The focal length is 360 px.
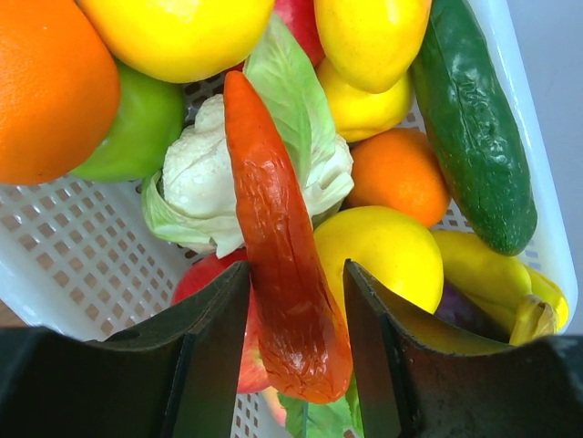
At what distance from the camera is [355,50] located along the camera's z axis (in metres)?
0.150

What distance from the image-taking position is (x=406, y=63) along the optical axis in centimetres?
15.9

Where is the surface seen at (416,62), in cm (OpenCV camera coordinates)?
(6.1, -8.3, 18.3)

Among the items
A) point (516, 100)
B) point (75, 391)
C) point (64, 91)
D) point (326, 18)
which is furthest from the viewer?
point (516, 100)

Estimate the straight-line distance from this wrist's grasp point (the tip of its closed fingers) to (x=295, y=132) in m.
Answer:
0.058

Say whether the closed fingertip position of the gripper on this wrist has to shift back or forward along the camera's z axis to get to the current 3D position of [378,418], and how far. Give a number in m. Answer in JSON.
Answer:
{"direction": "back", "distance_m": 0.064}

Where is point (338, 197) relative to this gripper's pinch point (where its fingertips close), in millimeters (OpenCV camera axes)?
(23, -33, 45)

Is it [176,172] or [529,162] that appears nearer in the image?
[176,172]

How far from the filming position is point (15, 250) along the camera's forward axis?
0.142 metres

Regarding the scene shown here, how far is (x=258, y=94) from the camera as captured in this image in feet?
0.474

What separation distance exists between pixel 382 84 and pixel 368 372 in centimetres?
12.8

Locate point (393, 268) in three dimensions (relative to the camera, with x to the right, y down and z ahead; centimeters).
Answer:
(4.4, 2.1, 16.9)

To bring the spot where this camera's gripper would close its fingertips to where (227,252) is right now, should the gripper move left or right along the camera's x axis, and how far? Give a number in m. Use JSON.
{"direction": "left", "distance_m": 0.037}

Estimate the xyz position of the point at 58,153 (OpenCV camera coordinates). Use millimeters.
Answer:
(-86, -25, 126)

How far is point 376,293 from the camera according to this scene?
0.342ft

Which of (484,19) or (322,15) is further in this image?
(484,19)

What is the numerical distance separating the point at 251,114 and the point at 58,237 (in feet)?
0.363

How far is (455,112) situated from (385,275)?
9.1 cm

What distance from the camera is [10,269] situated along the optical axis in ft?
0.458

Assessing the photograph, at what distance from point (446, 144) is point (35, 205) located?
0.677 feet

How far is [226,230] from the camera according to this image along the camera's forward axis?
0.186 metres

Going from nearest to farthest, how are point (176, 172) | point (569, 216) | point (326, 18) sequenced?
1. point (326, 18)
2. point (176, 172)
3. point (569, 216)

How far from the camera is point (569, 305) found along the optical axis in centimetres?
24.5

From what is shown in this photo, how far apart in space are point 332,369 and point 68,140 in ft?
0.439

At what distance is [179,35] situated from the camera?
12.0 centimetres

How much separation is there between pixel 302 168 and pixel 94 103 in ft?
0.278

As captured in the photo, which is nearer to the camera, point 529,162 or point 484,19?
point 484,19
